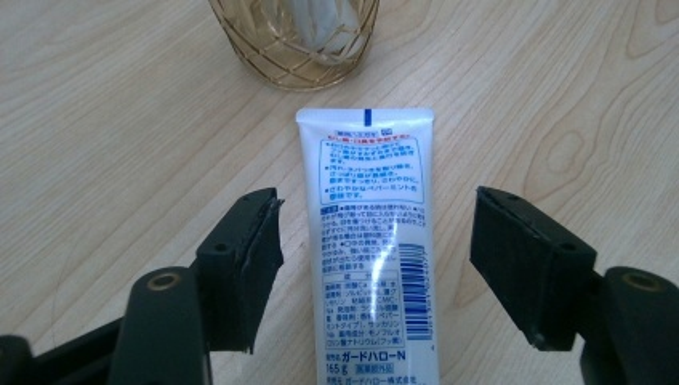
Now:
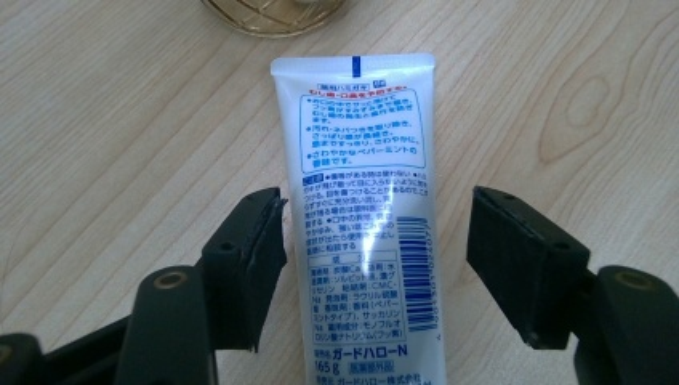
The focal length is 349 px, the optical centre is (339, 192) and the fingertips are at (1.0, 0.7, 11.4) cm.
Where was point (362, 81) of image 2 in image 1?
[372, 129]
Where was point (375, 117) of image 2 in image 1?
[382, 160]
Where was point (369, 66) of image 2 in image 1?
[378, 117]
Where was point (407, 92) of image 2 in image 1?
[410, 140]
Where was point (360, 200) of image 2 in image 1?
[369, 228]
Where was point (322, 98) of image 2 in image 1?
[338, 143]
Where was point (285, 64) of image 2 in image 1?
[308, 114]
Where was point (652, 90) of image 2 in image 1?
[620, 144]
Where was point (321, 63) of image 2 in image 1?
[338, 113]
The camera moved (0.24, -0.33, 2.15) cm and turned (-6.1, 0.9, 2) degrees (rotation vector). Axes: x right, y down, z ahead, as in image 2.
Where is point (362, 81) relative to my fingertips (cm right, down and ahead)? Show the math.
Same point in image 1: (372, 129)
Lens distortion: small
Without the rotation = (372, 129) rotated by (6.1, -0.9, -2) degrees = (364, 89)
Parallax in y = 89 − 81 = 8 px, too small to triangulate
Depth ≈ 13.2 cm
Right of the camera = (x − centre x) × depth ÷ focal length = (362 − 339) × 13.2 ÷ 349 = 0.9 cm
Down from the camera = (y − centre y) × depth ÷ focal length = (81 − 192) × 13.2 ÷ 349 = -4.2 cm
Offset = (right, down, depth) − fingertips = (0.9, -4.2, 13.2) − (1.0, 0.7, 11.4) = (-0.1, -4.9, 1.8) cm
Between the fingers? no
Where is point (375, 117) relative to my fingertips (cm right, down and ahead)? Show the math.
Same point in image 1: (382, 160)
Lens distortion: small
Without the rotation = (382, 160) rotated by (6.1, -0.9, -2) degrees = (375, 121)
Parallax in y = 121 − 117 = 4 px, too small to triangulate
Depth ≈ 12.0 cm
Right of the camera = (x − centre x) × depth ÷ focal length = (375 − 339) × 12.0 ÷ 349 = 1.2 cm
Down from the camera = (y − centre y) × depth ÷ focal length = (117 − 192) × 12.0 ÷ 349 = -2.6 cm
Offset = (right, down, depth) − fingertips = (1.2, -2.6, 12.0) − (1.0, 0.7, 11.4) = (0.2, -3.3, 0.6) cm
Between the fingers? no
